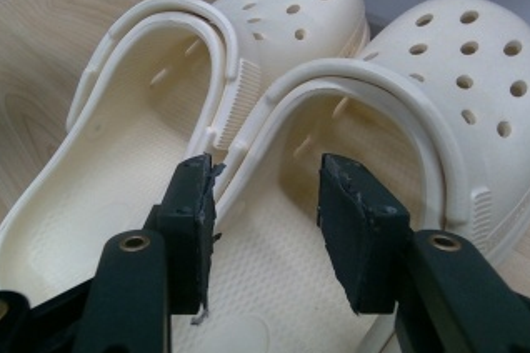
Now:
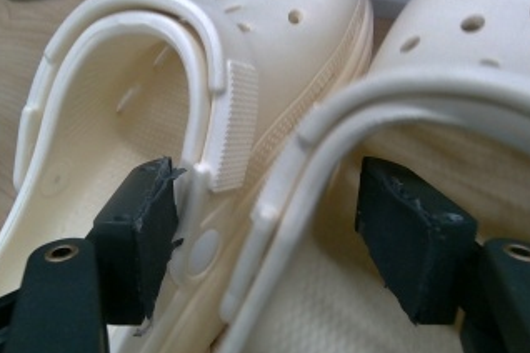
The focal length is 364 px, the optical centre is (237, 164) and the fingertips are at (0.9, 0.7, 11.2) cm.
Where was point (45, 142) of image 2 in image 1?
[96, 98]
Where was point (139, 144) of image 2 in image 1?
[163, 113]
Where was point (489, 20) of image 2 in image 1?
[429, 48]
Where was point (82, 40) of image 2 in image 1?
[139, 26]
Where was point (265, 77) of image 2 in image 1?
[267, 74]
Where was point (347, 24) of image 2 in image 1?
[343, 45]
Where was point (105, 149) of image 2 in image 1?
[136, 112]
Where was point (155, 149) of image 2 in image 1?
[175, 119]
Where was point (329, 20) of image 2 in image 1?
[326, 41]
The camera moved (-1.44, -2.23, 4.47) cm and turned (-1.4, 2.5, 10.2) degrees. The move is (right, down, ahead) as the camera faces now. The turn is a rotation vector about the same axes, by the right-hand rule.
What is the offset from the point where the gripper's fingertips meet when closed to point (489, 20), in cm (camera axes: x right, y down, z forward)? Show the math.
Match in image 1: (429, 48)
Lens distortion: small
Without the rotation = (429, 48) rotated by (1.4, -2.5, -10.2) degrees = (387, 10)
Disparity in x = 387 - 489 = -102 px
Pixels from centre = 387 - 237 = 150 px
Depth = (focal length * move right - pixels from centre * move ahead) / disparity = (364 * (-1.44) - 150 * 4.47) / (-102) = (-524.16 - 670.5) / (-102) = -1194.66 / (-102) = 11.7 cm
Right of the camera = (x - centre x) * depth / focal length = (489 - 237) * 11.7 / 364 = 8.1 cm
Down from the camera = (y - centre y) * depth / focal length = (20 - 164) * 11.7 / 364 = -4.6 cm
From the fingertips = (right, down, depth) - fingertips = (8.1, -4.6, 11.7) - (0.9, 0.7, 11.2) = (7.2, -5.3, 0.5) cm
Between the fingers? no
